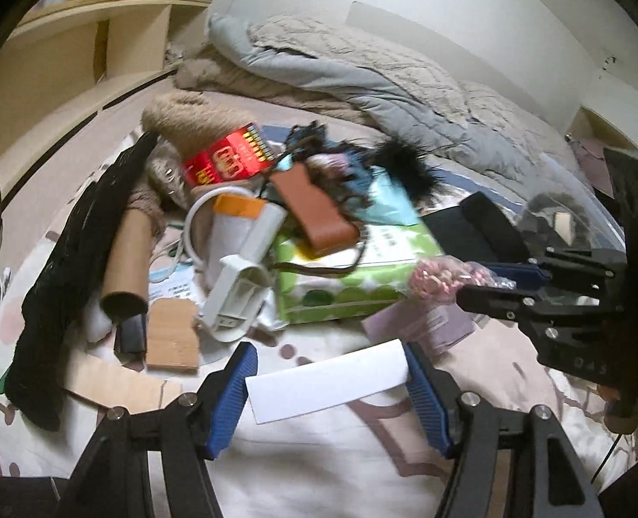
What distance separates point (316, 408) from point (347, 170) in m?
0.188

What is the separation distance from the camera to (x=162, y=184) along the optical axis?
22.4cm

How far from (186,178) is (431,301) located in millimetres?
246

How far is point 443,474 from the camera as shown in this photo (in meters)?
0.148

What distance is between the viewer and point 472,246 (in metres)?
0.280

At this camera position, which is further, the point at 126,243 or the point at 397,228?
the point at 397,228

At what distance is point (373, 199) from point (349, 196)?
4.1 centimetres

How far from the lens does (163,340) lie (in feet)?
0.541

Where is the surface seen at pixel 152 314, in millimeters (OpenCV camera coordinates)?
(-128, 40, 172)

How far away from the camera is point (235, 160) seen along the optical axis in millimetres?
247

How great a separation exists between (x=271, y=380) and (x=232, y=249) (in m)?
0.128

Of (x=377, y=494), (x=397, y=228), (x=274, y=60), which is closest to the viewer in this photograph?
(x=377, y=494)

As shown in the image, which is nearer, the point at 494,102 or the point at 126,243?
the point at 126,243

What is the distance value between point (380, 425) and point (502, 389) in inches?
6.27

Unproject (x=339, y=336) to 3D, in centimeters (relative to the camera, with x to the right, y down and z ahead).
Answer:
(1.8, 6.7, 22.4)

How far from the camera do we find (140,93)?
1.624 ft

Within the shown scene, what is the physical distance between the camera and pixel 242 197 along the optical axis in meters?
0.201

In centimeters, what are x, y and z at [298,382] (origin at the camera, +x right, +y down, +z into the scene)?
(-0.8, 4.6, 9.3)

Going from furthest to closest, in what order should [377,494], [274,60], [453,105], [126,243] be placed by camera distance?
[453,105], [274,60], [126,243], [377,494]

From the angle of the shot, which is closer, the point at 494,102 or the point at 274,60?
the point at 274,60

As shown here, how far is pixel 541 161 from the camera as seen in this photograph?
2.344 feet

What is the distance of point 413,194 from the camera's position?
1.025 feet

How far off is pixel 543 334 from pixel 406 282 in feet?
0.405
